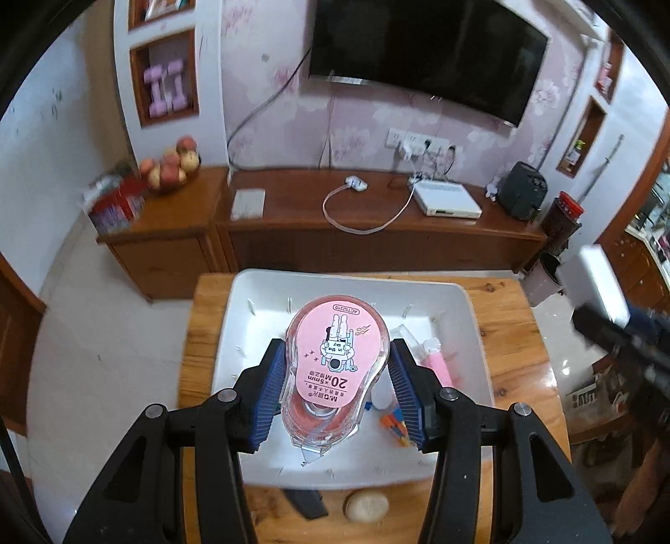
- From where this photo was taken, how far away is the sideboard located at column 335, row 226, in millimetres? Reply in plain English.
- In camera coordinates, the sideboard located at column 335, row 226 has a depth of 924 millimeters.
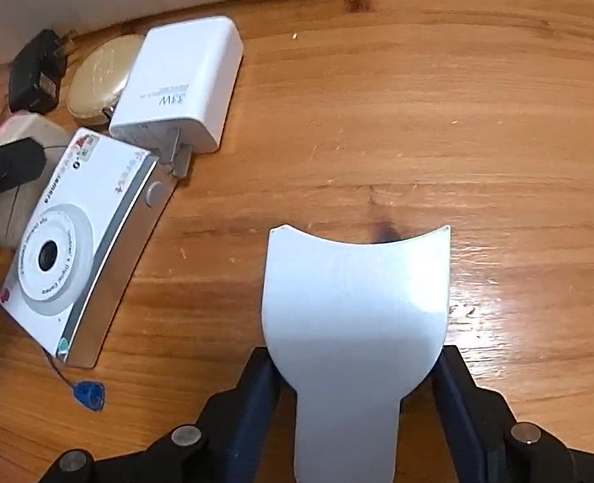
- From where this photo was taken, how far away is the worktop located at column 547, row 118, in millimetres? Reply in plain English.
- In camera coordinates, the worktop located at column 547, row 118 has a depth of 124 millimeters.
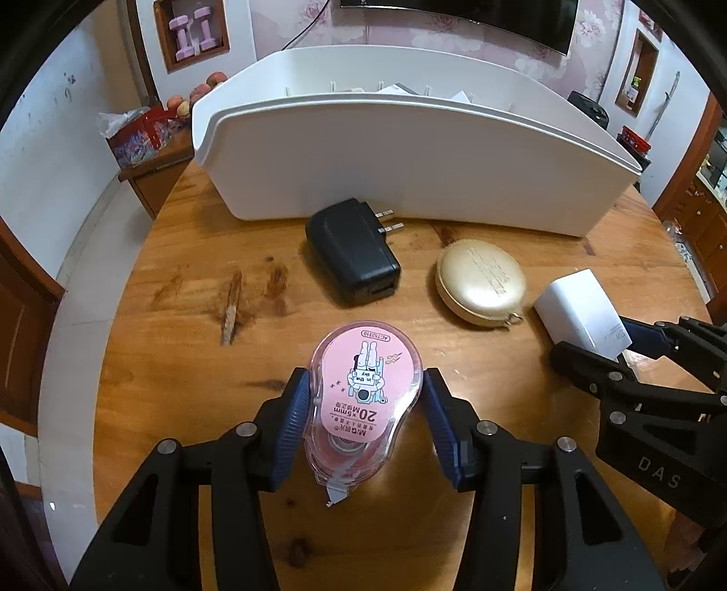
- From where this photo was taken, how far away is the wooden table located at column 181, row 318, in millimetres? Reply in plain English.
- In camera coordinates, the wooden table located at column 181, row 318 has a depth of 136 millimeters.
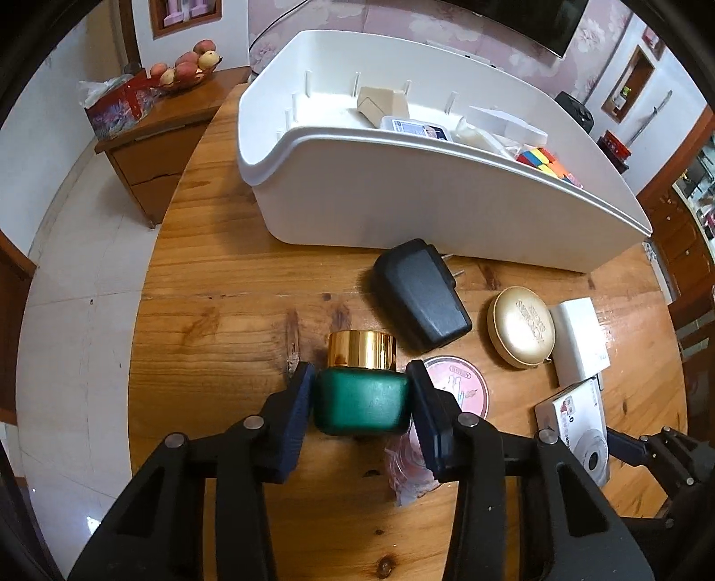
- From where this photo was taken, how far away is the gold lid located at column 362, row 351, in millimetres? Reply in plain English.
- In camera coordinates, the gold lid located at column 362, row 351 has a depth of 107 millimeters.
